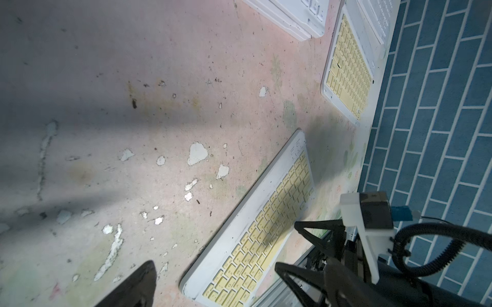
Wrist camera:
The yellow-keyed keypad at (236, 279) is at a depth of 23 centimeters.
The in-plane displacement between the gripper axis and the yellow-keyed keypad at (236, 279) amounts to 1 centimeter to the left and 15 centimeters down.
